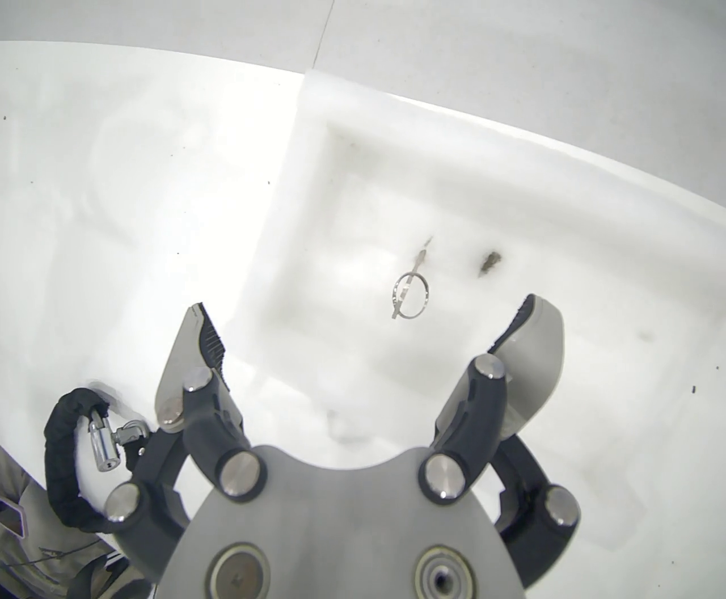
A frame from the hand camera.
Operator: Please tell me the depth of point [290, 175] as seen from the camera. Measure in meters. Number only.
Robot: 0.190
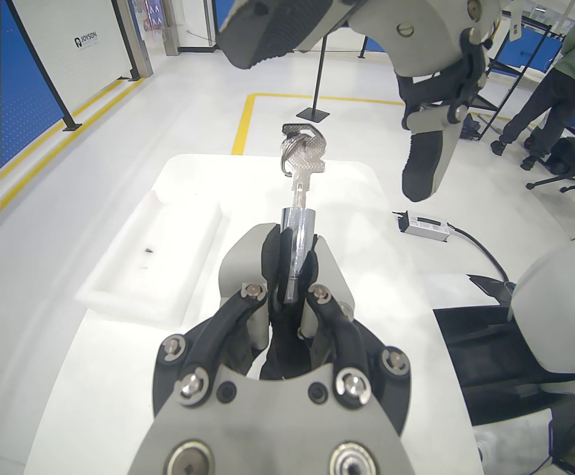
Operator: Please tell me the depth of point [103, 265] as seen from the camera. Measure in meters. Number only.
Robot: 0.349
